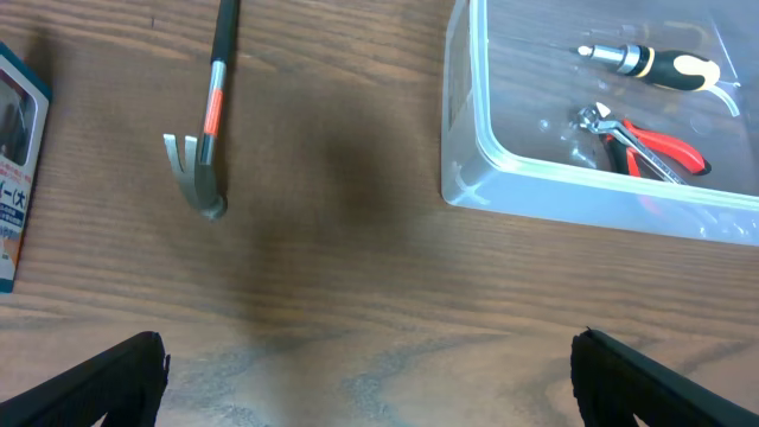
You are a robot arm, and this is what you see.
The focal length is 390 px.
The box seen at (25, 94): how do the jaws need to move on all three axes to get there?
21.4 centimeters left, 3.6 centimeters up and 16.6 centimeters forward.
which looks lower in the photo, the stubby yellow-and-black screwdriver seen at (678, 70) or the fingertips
The fingertips are lower in the photo.
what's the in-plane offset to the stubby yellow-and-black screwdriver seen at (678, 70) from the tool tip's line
Move 25.2 centimeters right and 3.9 centimeters up to align with the stubby yellow-and-black screwdriver seen at (678, 70).
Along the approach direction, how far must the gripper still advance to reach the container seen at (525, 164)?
10.4 centimeters along the approach axis.
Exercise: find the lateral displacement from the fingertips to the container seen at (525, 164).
That's 6.9 centimeters right.
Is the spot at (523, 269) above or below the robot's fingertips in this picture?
The spot at (523, 269) appears above the robot's fingertips in the picture.
